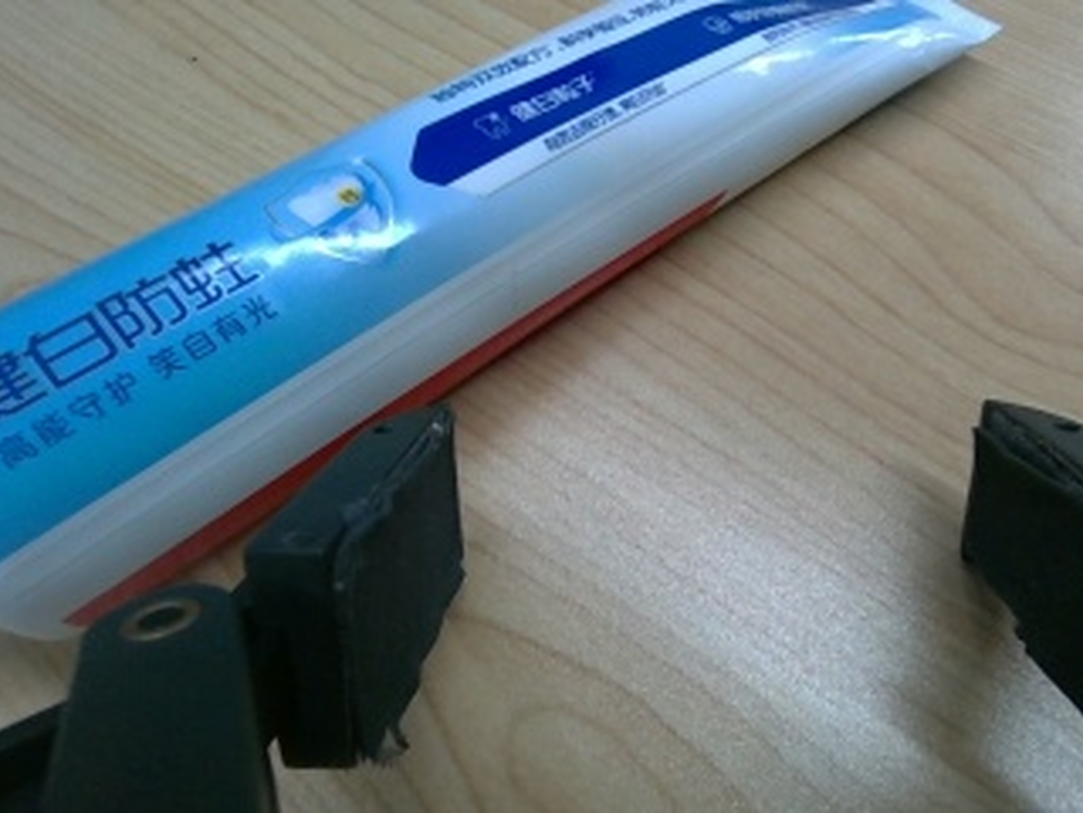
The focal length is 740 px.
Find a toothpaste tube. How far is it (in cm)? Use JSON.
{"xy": [153, 394], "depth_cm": 8.2}
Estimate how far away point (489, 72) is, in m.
0.112
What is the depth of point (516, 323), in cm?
11.1
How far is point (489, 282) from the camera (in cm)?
10.3
